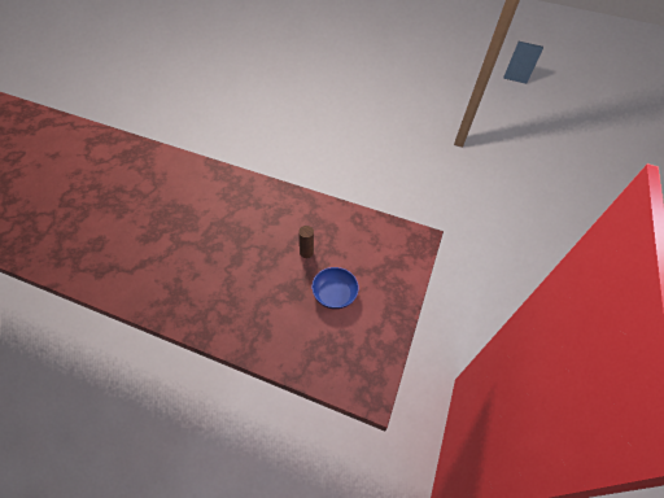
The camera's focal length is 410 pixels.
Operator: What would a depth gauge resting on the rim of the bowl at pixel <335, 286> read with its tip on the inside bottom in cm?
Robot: 2.8
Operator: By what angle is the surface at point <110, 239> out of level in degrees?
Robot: 0
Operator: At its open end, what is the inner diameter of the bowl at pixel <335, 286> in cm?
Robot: 10.6
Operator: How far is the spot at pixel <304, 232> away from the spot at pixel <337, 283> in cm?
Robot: 14.9
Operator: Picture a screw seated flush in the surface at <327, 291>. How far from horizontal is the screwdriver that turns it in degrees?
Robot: 89
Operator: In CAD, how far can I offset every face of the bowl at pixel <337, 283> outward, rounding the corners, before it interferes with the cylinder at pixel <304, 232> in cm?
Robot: 6.6
